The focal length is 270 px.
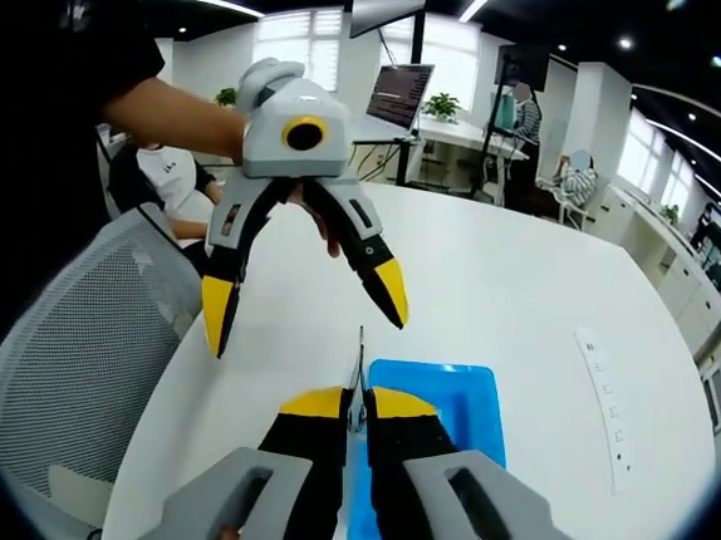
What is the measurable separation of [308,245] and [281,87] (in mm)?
324

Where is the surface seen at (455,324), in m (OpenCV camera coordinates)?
(0.127, 0.074, 0.336)

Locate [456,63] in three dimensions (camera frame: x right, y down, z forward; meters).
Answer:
(1.423, -3.065, 2.856)

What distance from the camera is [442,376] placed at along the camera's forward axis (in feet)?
0.759

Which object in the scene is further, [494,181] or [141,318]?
[494,181]

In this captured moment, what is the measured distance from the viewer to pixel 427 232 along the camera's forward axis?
1.696 feet

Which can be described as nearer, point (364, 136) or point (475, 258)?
point (475, 258)

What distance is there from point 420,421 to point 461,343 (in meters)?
0.262

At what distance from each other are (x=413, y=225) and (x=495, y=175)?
6.499 ft

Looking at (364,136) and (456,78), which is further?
(456,78)

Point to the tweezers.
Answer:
(361, 383)

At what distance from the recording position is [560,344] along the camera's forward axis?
1.017 feet

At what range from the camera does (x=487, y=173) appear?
207.9cm

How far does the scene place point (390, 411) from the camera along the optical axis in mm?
86

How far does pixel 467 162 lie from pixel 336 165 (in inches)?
106.58

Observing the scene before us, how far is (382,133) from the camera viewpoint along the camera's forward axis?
71.6cm

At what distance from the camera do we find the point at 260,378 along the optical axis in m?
0.253

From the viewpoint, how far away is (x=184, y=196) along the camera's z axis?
744 millimetres
